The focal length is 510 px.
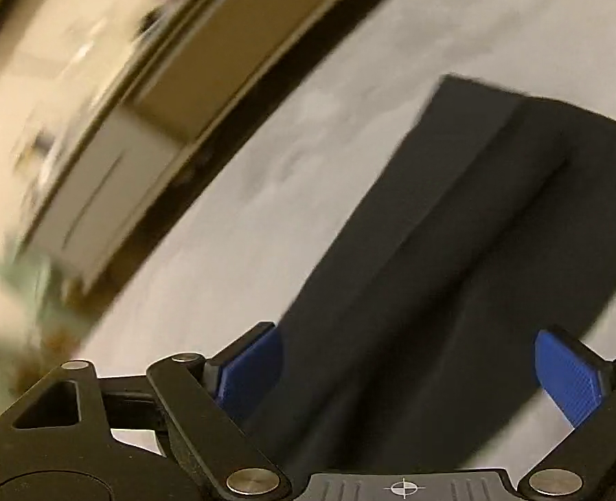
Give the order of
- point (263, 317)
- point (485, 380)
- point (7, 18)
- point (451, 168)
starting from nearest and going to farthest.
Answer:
point (485, 380) → point (451, 168) → point (263, 317) → point (7, 18)

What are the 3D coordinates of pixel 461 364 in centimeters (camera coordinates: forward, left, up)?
(19.8, -6.1, -4.7)

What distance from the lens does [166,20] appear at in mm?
1220

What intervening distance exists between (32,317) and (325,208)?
184.8cm

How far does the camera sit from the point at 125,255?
175.2 centimetres

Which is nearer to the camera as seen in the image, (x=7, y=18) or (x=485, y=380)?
(x=485, y=380)

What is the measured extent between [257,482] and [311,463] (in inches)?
7.57

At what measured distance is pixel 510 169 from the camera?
220 mm

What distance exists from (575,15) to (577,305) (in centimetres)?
16.6

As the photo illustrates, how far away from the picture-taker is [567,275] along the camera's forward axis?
180 mm

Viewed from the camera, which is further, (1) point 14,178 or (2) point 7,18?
(1) point 14,178

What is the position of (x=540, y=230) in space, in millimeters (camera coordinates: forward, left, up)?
(197, -96, 8)

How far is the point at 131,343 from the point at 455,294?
0.332 m

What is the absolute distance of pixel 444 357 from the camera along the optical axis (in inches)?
8.13

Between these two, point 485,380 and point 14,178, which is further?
point 14,178

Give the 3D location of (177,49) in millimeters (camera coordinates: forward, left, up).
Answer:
(1227, 355, 505)

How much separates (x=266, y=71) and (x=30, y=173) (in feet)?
3.089

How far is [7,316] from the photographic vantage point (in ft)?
6.719

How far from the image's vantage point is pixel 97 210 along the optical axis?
149.0cm

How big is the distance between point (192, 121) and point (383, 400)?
4.137 ft

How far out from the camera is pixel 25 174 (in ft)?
5.476

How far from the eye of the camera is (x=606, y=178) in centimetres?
18.2

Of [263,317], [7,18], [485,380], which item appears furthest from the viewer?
[7,18]
